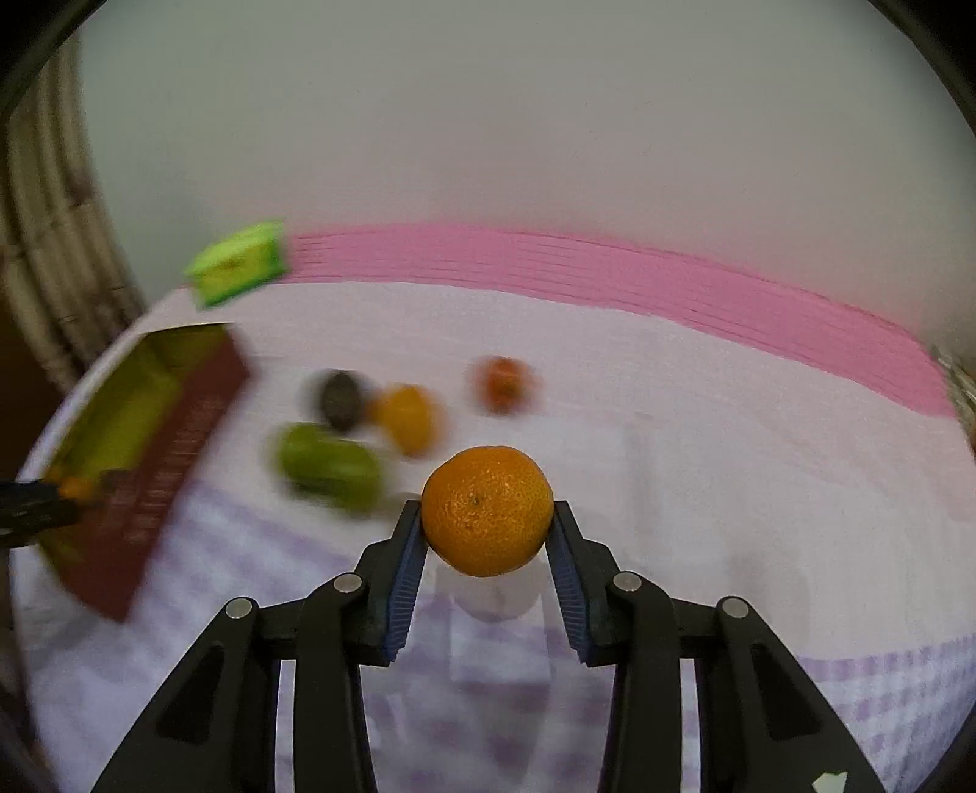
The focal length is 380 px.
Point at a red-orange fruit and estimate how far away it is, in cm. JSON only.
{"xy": [503, 383], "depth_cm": 20.8}
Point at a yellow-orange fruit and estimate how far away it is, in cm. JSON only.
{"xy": [408, 418], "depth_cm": 19.3}
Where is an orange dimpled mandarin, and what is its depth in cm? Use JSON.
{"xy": [488, 512], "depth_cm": 9.9}
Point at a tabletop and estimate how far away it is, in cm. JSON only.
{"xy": [732, 488], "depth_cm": 17.1}
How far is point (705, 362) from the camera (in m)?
0.240
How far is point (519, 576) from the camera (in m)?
0.157
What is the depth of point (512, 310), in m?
0.295
